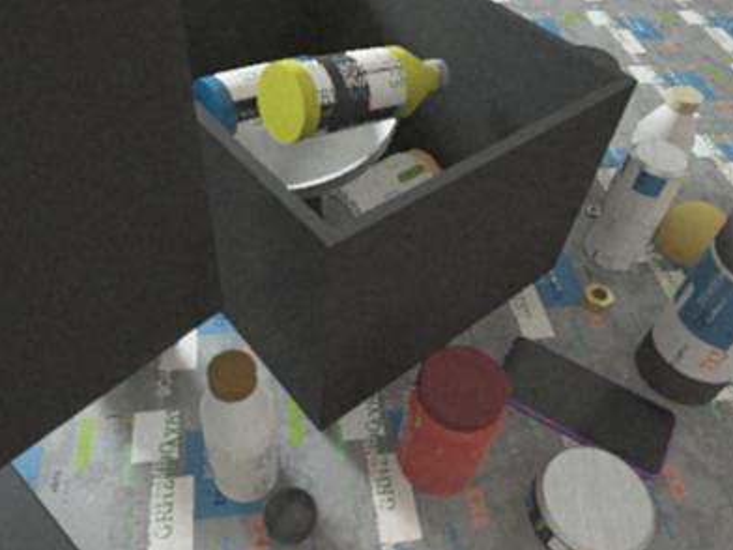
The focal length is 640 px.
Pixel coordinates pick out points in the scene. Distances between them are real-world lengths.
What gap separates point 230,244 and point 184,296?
0.258 ft

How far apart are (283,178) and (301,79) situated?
0.558ft

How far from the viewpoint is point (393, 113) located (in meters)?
0.544

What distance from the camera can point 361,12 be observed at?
689mm

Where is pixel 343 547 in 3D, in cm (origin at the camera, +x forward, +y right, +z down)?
(46.0, -1.7, 19.5)

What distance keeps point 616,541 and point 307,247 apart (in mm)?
295

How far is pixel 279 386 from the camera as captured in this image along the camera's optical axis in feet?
1.775

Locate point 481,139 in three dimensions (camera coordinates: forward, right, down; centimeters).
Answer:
(63.6, 11.5, -13.6)

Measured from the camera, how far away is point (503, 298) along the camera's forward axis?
60.8cm

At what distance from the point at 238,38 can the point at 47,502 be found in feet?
1.630

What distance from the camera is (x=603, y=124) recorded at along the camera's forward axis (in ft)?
1.633

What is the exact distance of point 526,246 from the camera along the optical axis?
55.7 centimetres

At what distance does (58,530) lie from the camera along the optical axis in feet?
1.448

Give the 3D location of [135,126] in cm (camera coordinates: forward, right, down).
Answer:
(30.3, -11.1, -7.2)

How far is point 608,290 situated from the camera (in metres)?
0.623

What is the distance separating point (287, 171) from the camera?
0.635 metres

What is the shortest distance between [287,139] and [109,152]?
0.698 feet

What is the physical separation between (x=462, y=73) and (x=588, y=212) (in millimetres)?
219
